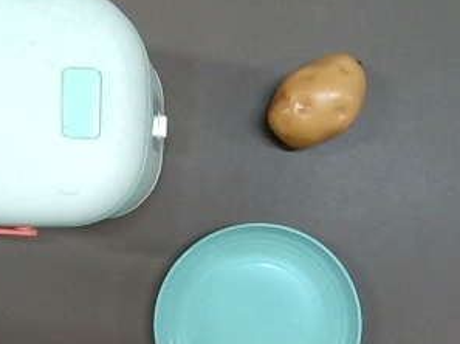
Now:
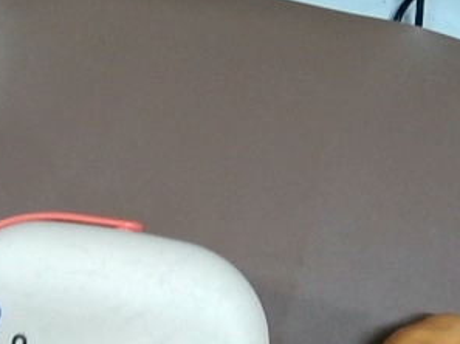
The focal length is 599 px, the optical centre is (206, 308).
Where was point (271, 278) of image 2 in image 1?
[179, 47]
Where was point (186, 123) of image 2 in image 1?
out of view
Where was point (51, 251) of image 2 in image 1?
out of view
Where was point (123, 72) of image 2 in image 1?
out of view
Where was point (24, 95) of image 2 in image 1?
out of view
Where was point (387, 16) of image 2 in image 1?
out of view
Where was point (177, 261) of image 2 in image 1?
out of view
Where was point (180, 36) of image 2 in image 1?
out of view
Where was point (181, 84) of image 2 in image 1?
out of view
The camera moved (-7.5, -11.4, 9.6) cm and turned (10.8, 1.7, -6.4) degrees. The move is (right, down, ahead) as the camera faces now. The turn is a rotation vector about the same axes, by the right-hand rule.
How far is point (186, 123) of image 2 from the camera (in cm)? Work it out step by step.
Same point in image 1: out of view, so can't triangulate
Depth ≈ 50.6 cm
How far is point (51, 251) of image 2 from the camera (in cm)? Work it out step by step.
Same point in image 1: out of view, so can't triangulate
Depth ≈ 32.1 cm
